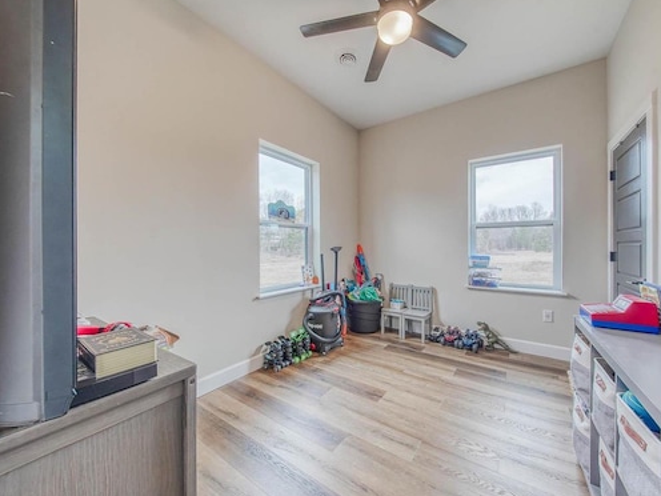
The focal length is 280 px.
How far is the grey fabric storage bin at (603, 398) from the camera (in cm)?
110.0
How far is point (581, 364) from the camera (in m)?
1.36
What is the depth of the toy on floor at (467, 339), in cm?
303.3
